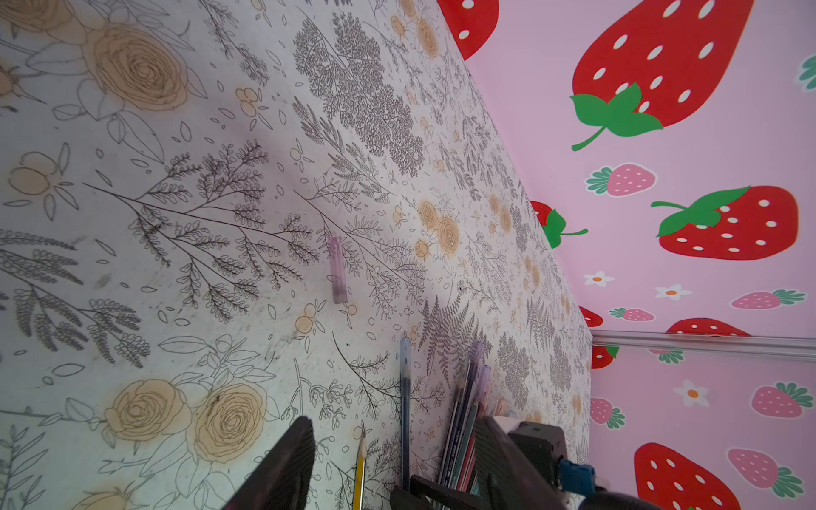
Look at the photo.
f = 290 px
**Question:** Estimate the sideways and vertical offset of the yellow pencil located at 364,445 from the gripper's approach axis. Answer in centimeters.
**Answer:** Left 2.6 cm, down 12.7 cm.

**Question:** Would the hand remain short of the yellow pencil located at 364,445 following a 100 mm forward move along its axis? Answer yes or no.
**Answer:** No.

